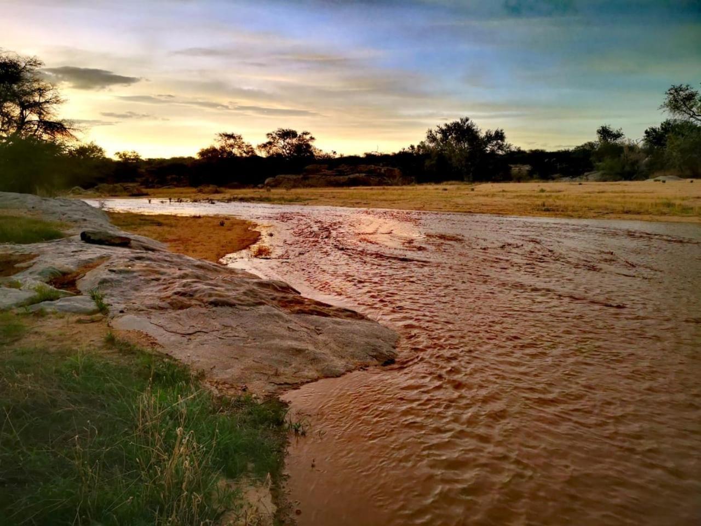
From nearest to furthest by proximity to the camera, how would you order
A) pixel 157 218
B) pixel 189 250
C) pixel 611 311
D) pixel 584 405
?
pixel 584 405, pixel 611 311, pixel 189 250, pixel 157 218

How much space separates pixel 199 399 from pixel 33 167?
73.5 feet

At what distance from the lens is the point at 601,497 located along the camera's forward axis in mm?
3146

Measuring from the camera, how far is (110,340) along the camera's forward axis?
4379 mm

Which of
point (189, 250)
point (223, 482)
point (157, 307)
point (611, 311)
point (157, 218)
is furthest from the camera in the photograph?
point (157, 218)

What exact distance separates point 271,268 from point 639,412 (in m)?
8.30

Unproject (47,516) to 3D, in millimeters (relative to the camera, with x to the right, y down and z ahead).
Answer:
(-1572, 1314, 2252)

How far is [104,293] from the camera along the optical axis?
5.83 m

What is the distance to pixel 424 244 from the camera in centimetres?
1388

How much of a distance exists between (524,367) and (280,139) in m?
71.1

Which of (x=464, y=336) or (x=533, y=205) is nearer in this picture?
(x=464, y=336)

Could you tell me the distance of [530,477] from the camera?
3.36 metres

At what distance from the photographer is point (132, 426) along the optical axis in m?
3.06

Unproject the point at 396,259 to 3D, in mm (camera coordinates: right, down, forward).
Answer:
(1239, -96, 11758)

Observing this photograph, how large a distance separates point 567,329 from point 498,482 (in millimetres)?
3732

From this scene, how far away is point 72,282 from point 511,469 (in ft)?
20.4

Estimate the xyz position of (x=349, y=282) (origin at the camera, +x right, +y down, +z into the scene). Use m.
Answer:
(-0.03, 0.43, 9.33)

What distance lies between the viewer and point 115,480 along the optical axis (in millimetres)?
2570

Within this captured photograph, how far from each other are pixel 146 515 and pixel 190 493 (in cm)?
26

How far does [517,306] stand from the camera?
24.7ft

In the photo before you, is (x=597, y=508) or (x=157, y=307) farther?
(x=157, y=307)

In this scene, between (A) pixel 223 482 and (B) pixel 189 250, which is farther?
(B) pixel 189 250

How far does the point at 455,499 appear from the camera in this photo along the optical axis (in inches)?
125
